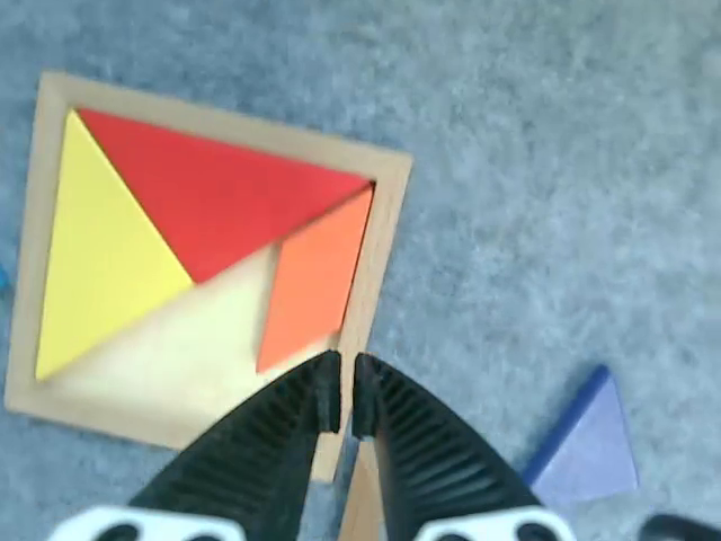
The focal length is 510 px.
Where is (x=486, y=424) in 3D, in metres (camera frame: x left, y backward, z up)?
(-0.041, -0.188, -0.056)

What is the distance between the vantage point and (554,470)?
0.188m

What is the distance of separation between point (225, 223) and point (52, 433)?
0.108 meters

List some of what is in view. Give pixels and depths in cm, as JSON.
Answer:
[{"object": "orange parallelogram", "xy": [313, 281], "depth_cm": 17.0}, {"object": "purple triangle", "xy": [586, 452], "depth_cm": 18.4}]

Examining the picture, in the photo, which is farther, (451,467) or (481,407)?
(481,407)

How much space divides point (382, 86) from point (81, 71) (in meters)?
0.100

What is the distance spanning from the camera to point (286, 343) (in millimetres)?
174

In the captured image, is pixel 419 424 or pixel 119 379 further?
pixel 119 379

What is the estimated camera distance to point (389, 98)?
0.554ft

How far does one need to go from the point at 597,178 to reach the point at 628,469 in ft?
0.346

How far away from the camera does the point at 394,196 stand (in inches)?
6.50

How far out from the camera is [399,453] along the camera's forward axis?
9.2 centimetres

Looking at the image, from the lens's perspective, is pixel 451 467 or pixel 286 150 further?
pixel 286 150

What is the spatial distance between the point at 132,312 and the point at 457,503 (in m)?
0.134

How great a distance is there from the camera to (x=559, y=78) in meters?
0.167

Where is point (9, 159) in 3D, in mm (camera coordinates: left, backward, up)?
(126, -175, 38)

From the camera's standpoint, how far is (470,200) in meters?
0.174

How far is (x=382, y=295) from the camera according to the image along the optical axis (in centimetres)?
18.0
